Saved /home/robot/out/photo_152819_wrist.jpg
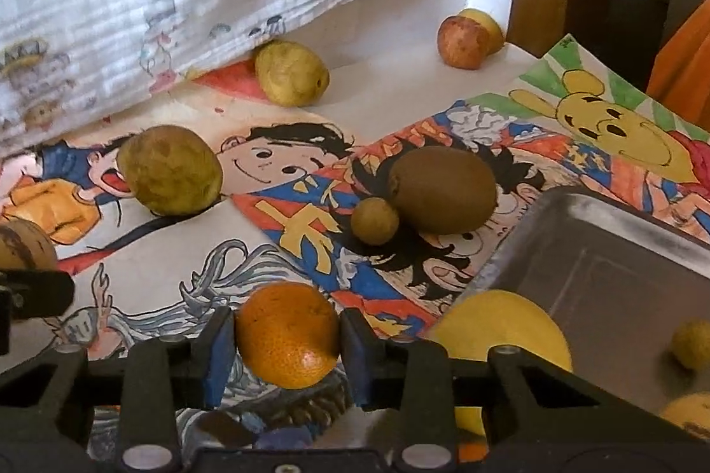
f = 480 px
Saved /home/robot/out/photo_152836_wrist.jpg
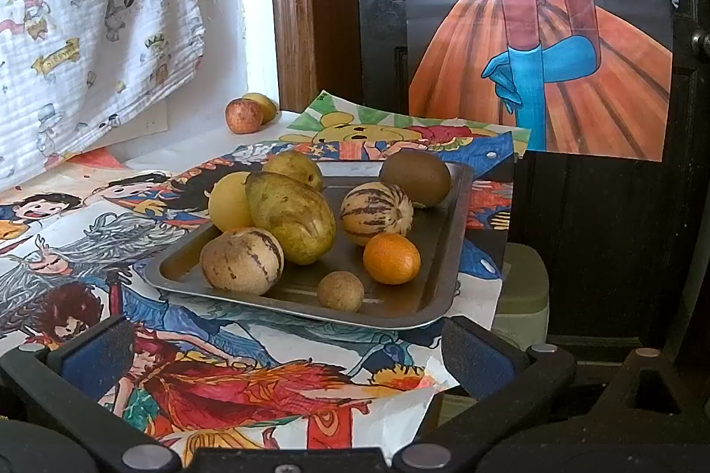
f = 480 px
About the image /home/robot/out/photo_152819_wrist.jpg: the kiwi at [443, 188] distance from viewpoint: 10.0 inches.
